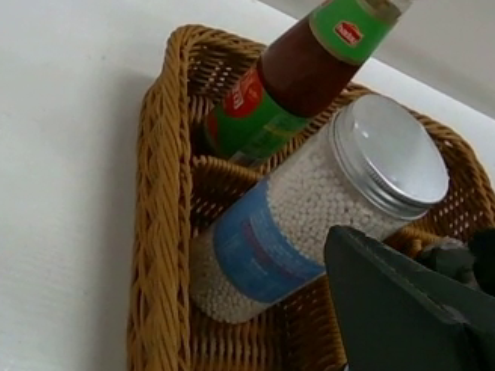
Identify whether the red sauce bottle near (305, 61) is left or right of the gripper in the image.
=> The answer is right.
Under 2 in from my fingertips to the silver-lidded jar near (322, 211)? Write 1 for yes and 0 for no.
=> 0
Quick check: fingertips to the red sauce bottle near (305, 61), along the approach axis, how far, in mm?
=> 177 mm or so.
